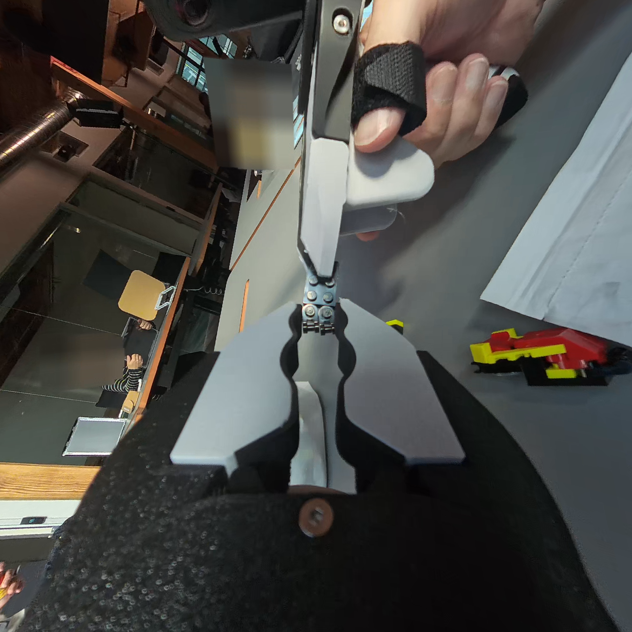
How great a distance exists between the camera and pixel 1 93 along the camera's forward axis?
389.7cm

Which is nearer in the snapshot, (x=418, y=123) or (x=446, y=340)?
(x=418, y=123)

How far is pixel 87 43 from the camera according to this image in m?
3.690

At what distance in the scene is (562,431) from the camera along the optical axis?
11.1 cm

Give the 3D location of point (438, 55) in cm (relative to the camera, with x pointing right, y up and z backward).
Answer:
(6.2, 13.1, -14.4)

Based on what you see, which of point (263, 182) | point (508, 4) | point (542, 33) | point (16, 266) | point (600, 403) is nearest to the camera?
point (600, 403)

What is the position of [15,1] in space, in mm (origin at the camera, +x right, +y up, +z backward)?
(-3410, 3582, -3348)

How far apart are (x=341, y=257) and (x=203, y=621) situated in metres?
0.293

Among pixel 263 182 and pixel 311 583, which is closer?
pixel 311 583

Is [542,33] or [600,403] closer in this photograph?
[600,403]

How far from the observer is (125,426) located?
202.7cm

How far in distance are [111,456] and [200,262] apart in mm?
2466

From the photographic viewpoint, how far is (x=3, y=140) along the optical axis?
3211mm

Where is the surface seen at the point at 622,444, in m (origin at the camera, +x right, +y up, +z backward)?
(0.108, -0.045, -0.097)

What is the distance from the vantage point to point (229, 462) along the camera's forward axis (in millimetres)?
62

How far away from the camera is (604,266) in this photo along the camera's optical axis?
4.26 inches

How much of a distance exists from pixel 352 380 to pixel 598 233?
4.71 inches

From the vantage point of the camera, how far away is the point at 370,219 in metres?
0.169

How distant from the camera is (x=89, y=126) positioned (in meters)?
2.352

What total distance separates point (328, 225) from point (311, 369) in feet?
0.599

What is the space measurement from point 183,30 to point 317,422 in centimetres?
25.6

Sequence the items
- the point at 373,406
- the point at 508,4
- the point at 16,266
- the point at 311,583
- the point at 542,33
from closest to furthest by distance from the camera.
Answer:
the point at 311,583, the point at 373,406, the point at 508,4, the point at 542,33, the point at 16,266

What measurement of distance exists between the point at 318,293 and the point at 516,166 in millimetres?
144
